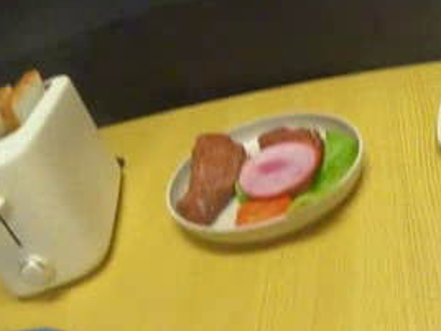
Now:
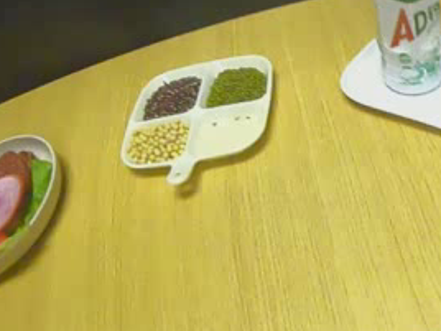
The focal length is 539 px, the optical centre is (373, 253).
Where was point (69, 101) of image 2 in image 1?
[342, 98]
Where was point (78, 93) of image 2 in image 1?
[350, 92]
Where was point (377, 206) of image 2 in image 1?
out of view
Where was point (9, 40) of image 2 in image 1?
[281, 27]
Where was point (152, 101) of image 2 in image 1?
out of view
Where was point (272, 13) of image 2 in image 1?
out of view
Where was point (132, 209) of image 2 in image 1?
out of view
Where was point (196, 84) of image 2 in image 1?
out of view
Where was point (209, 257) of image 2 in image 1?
out of view
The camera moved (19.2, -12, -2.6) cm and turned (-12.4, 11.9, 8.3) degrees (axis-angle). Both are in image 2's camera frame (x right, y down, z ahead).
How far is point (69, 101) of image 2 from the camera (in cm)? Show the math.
In image 1: (342, 98)
Lens distortion: too large to triangulate
Estimated depth ≈ 61.5 cm
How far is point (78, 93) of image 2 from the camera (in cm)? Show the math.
In image 1: (350, 92)
Lens distortion: too large to triangulate
Estimated depth ≈ 62.3 cm
